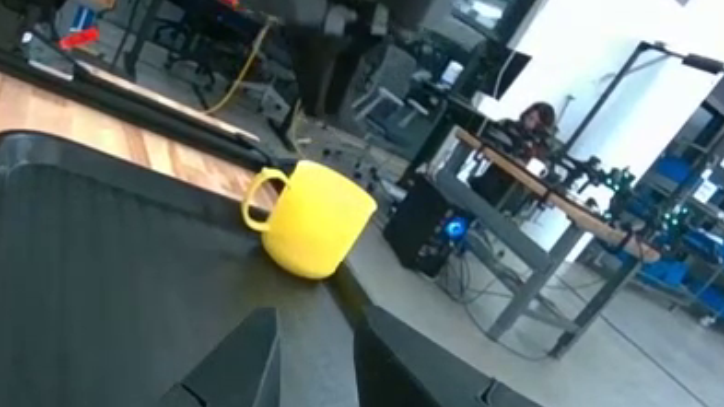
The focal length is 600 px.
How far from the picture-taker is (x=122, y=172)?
1.732 ft

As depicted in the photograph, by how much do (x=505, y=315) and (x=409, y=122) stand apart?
6.501 feet

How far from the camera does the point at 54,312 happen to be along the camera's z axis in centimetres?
33.0

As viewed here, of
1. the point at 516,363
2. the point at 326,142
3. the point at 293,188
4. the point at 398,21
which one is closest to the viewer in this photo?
the point at 398,21

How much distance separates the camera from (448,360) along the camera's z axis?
86mm

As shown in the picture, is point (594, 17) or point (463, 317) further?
point (594, 17)

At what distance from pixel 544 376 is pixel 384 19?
297.5 centimetres

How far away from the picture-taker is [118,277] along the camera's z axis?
0.400 meters

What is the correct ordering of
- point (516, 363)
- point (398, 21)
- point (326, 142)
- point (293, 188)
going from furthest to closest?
point (326, 142) > point (516, 363) > point (293, 188) > point (398, 21)

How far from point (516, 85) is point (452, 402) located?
4003mm

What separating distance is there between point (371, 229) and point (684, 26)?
263.5 cm

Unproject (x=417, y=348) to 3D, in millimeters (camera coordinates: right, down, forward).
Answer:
(8, 21, 89)

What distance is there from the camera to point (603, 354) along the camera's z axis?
13.062 ft

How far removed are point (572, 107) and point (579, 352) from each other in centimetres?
171.7

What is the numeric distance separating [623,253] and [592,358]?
77.0 centimetres

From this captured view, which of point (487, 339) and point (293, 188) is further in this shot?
point (487, 339)

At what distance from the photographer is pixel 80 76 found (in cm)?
68.5

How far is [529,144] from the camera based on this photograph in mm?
3586

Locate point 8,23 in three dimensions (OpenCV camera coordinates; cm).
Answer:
(-38.1, -19.7, 61.0)

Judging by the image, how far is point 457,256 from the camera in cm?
366.1

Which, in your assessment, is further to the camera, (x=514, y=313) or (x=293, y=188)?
(x=514, y=313)

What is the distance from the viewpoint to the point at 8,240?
1.197 feet

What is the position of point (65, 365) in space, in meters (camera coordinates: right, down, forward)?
(-0.158, 0.087, 0.298)
